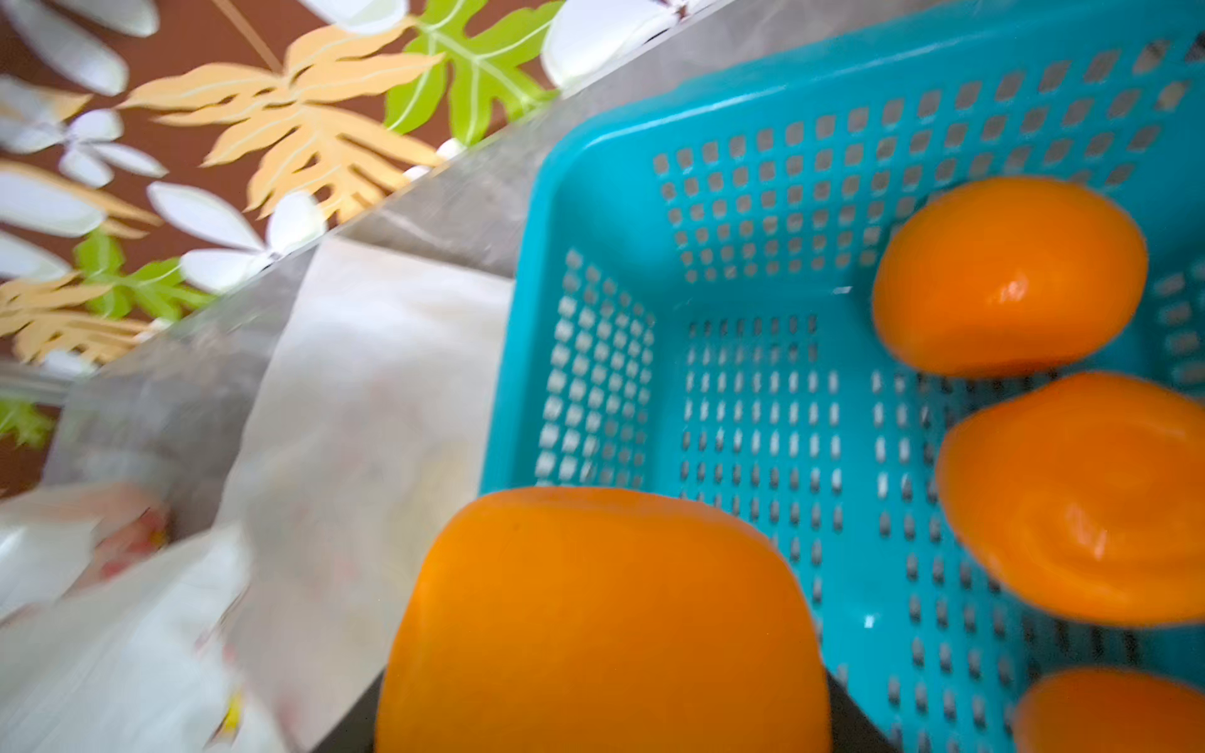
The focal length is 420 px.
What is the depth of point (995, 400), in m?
0.183
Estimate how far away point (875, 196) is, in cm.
17.6
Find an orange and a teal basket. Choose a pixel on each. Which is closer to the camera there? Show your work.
Orange: at (1010, 280), depth ≈ 14.2 cm
Teal basket: at (700, 374), depth ≈ 23.8 cm
Compare the depths: 14.2 < 23.8
Answer: orange
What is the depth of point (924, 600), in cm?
17.5
